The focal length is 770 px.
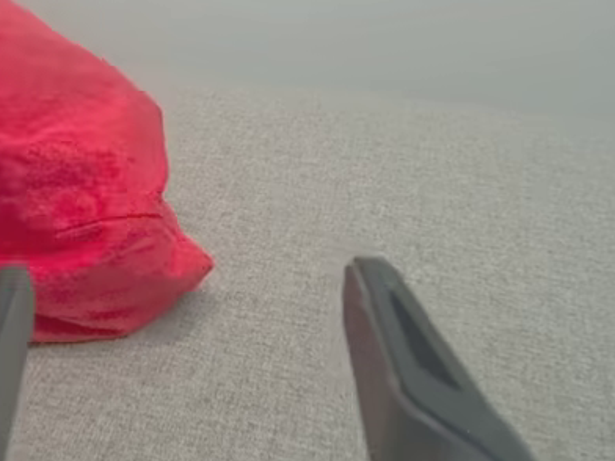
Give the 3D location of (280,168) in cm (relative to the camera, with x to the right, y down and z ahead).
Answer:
(-1.3, -2.7, 34.4)

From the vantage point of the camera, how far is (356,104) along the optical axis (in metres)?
0.433

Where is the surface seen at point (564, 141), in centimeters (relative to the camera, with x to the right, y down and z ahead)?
(12.3, -4.3, 40.2)

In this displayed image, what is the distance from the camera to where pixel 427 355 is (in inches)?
3.53

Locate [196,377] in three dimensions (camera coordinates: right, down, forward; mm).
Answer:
(-34, 45, 233)

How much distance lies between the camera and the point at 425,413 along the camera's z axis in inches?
3.23

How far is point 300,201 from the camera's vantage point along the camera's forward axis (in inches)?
12.59

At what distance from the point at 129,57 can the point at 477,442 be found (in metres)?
0.740

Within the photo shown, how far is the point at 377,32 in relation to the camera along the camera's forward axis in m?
0.713

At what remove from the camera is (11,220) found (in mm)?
216

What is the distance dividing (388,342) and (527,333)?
0.185 meters

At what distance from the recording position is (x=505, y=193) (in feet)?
1.131

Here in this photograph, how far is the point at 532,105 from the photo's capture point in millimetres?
726

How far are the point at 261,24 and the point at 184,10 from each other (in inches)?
2.99

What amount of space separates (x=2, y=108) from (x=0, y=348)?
14.6 cm

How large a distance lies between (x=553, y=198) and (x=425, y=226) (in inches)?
2.54

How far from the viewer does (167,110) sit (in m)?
0.395
